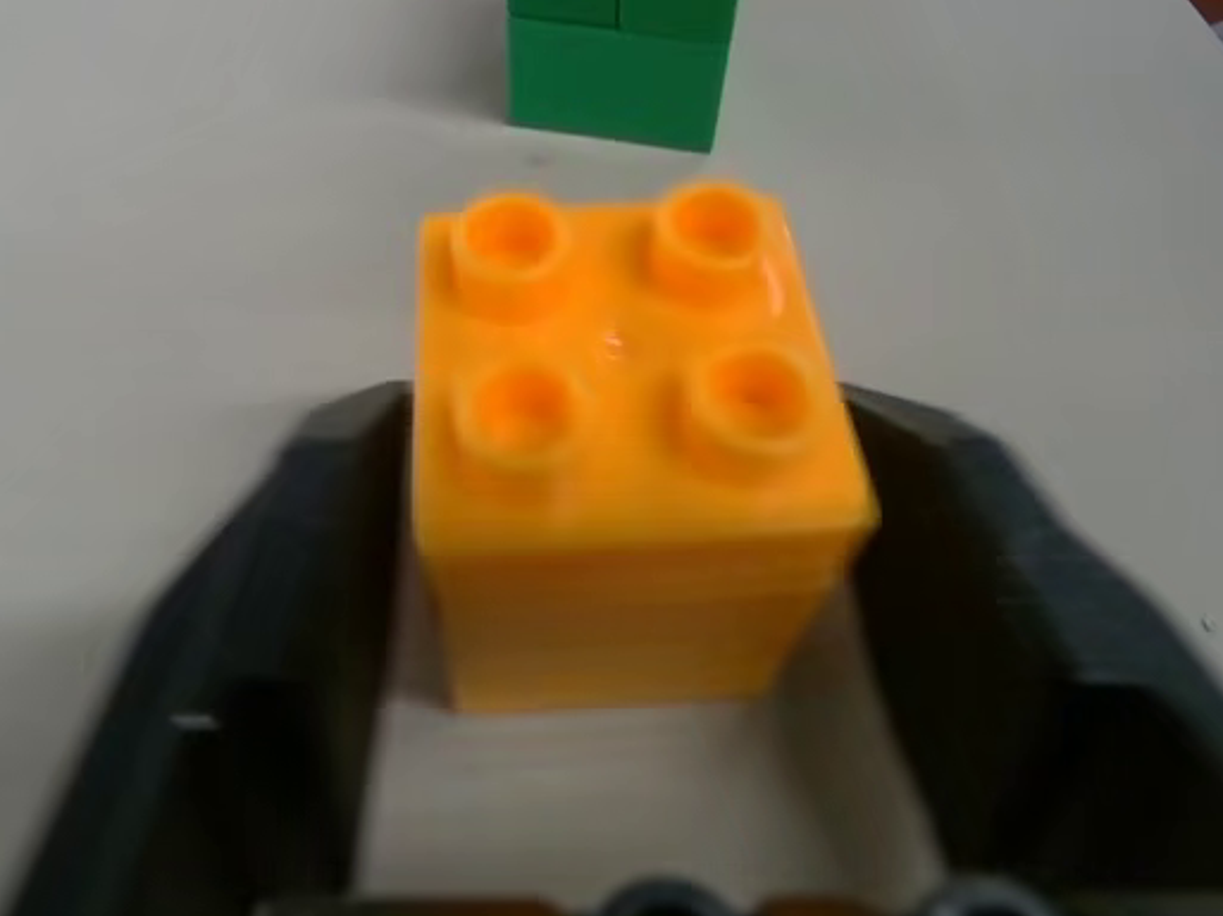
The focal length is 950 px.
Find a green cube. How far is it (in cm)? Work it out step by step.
Position in the image: (582, 79)
Opposite edges: (511, 72), (717, 98)
Apparent size = √((717 − 511)² + (98 − 72)²) = 208 px
True size ≈ 2.8 cm
Distance = focal length × true size / apparent size = 950 × 2.8 / 208 = 12.8 cm
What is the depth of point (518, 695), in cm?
8.6
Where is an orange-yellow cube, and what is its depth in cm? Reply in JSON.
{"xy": [642, 494], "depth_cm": 7.0}
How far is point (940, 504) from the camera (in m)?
0.078
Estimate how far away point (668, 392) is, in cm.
7.6
